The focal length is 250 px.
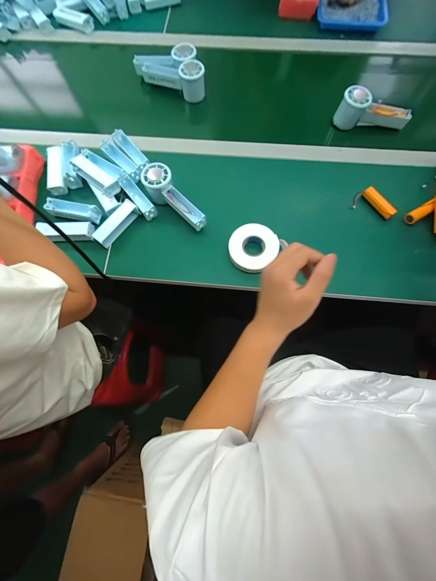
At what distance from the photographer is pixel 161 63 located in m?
0.59

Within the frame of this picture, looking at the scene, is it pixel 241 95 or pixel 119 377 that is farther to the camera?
pixel 241 95

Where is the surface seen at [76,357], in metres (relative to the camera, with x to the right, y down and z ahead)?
(-0.294, 0.140, 0.514)

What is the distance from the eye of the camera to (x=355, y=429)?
227mm

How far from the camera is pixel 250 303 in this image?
0.69m

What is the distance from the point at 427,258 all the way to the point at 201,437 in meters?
0.51

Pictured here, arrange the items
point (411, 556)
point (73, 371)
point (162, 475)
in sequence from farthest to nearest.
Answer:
1. point (73, 371)
2. point (162, 475)
3. point (411, 556)

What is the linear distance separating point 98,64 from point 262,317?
44.44 inches

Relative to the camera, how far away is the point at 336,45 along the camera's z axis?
628 millimetres

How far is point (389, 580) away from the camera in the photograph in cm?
11.2

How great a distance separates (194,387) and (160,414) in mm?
186

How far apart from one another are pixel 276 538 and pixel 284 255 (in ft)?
0.91

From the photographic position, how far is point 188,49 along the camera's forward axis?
563mm

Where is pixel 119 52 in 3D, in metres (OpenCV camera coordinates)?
(-0.312, -0.753, 0.782)

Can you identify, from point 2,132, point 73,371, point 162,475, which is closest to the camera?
point 162,475

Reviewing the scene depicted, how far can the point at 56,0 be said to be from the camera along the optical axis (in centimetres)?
68.5

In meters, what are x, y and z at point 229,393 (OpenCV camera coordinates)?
(0.016, 0.148, 0.355)

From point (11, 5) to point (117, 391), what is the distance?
110.5 cm

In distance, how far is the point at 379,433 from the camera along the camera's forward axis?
0.709 ft

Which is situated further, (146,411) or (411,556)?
(146,411)

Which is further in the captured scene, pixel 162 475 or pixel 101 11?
pixel 101 11

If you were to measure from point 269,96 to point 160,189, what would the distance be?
81.8 centimetres

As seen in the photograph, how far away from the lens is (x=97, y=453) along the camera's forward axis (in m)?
0.99
